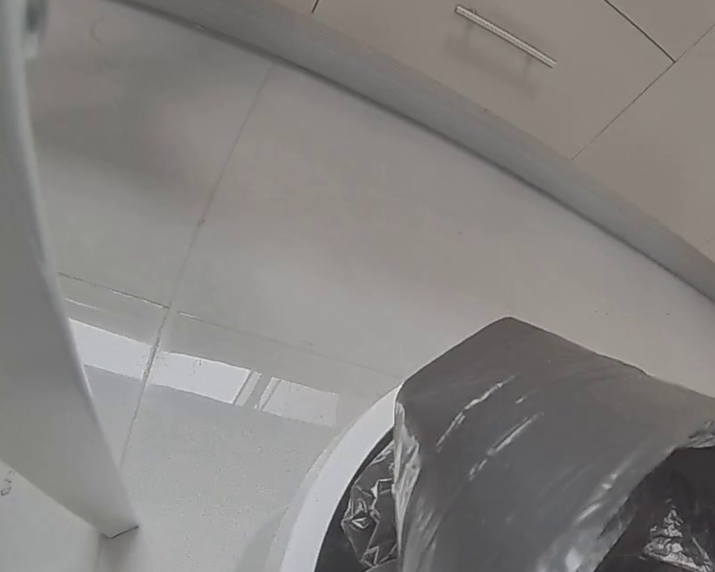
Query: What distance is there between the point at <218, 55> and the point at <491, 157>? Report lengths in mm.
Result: 483 millimetres.
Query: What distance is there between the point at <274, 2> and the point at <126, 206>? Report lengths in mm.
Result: 361 millimetres.
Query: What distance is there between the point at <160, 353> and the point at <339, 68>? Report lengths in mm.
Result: 523 millimetres.
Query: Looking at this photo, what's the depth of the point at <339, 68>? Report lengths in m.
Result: 0.700 metres.
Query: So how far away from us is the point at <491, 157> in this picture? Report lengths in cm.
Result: 79.7 centimetres.
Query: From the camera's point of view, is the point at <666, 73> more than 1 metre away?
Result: Nope.
